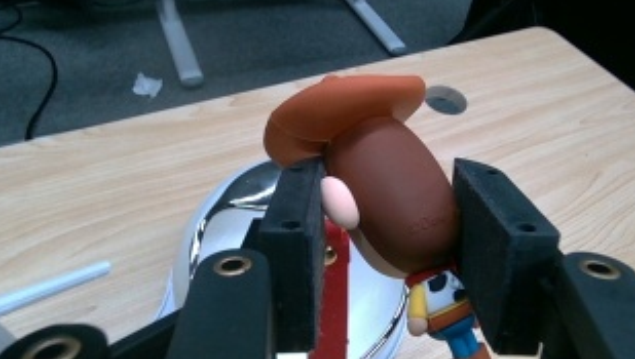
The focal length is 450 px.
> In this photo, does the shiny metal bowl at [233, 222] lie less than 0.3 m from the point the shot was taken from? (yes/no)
Yes
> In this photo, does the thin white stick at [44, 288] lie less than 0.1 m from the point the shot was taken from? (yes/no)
No
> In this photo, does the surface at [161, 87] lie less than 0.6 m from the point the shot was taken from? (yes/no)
No
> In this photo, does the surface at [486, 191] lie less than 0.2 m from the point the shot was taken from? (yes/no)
Yes
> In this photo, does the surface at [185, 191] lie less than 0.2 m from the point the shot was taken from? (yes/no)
No
